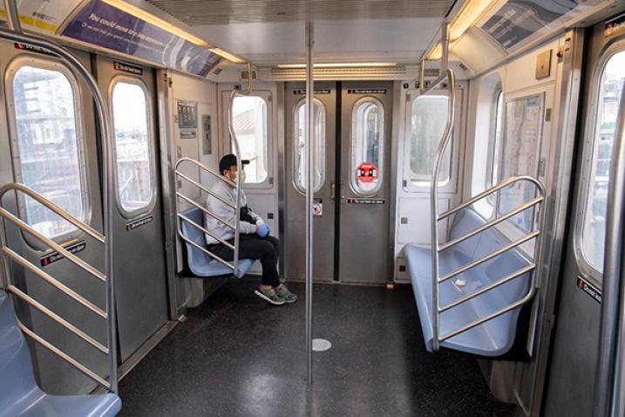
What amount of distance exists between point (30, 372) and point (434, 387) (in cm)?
266

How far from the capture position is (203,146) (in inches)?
201

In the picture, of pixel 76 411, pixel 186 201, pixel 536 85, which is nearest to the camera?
pixel 76 411

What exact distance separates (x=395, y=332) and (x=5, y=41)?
3.74 metres

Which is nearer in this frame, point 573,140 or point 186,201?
point 573,140

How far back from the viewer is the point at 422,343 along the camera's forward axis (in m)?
4.11

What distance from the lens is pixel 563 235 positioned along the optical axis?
263 centimetres

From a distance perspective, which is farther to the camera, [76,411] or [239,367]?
[239,367]

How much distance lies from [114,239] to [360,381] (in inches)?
87.9

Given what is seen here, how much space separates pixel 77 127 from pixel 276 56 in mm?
1998

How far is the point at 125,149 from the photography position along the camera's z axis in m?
3.80

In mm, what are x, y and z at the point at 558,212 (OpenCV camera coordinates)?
(1432, 23, 2637)

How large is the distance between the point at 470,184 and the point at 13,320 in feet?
13.9

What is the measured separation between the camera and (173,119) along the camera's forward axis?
4.33 metres

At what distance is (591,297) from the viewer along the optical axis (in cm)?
236

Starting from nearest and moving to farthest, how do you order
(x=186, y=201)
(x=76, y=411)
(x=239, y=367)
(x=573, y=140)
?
1. (x=76, y=411)
2. (x=573, y=140)
3. (x=239, y=367)
4. (x=186, y=201)

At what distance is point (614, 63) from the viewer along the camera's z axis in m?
2.31

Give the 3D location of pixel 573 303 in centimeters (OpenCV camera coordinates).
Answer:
(147, 54, 256)

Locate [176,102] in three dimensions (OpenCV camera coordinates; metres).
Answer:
(-1.32, -1.03, 4.41)

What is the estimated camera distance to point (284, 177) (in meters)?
5.50

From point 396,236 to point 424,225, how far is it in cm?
35

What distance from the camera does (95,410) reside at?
7.08ft

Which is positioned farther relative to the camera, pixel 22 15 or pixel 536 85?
pixel 536 85
